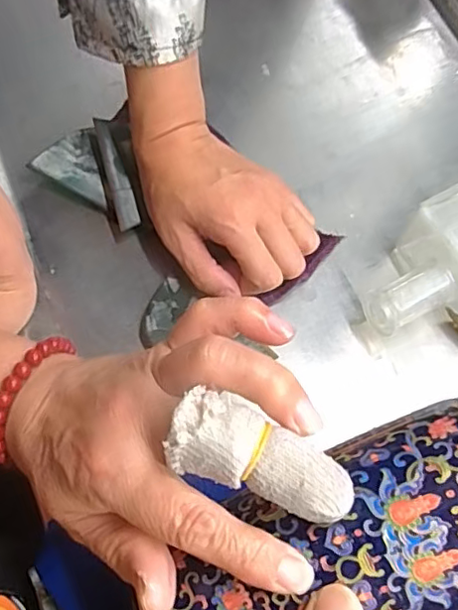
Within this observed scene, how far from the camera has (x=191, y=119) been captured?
0.392m

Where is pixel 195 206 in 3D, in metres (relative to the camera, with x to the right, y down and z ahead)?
(-0.021, -0.056, 0.372)

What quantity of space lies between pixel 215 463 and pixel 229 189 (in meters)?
0.222

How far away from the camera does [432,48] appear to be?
0.526 m

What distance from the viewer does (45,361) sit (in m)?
0.261

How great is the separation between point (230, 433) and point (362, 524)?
0.206ft

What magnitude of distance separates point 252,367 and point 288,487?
42 mm

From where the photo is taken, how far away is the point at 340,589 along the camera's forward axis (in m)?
0.193

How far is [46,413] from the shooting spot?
0.238m

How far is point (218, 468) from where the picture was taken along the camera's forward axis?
7.36 inches

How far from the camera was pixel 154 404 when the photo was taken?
208mm

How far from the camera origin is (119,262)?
409mm

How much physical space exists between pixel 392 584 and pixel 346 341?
8.54 inches

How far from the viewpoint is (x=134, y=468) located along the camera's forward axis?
0.198 metres

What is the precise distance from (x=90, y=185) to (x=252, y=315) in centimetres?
24.6

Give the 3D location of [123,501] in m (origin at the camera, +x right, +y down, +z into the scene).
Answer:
(-0.037, 0.070, 0.195)

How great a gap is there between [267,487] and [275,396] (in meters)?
0.031

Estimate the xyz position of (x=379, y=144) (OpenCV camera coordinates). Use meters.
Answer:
(0.113, -0.116, 0.477)
